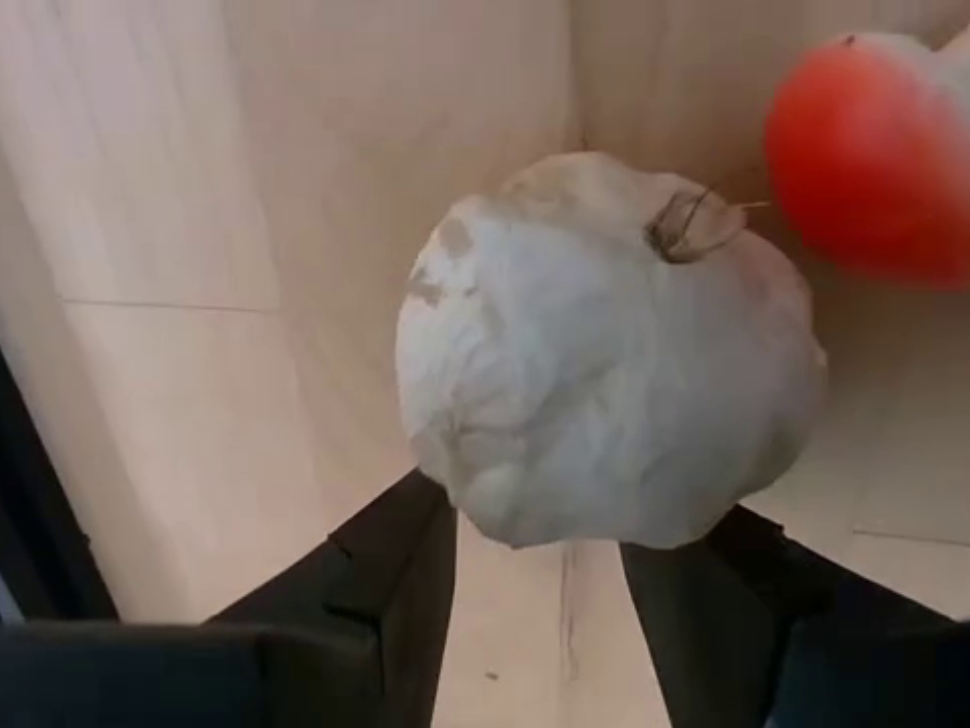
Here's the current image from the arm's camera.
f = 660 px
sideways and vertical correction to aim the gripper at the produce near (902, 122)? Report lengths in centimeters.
right 2.7 and up 5.6
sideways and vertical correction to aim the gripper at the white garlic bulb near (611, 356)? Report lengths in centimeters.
right 0.2 and up 3.5
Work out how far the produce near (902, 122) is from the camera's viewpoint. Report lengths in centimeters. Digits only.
5.8
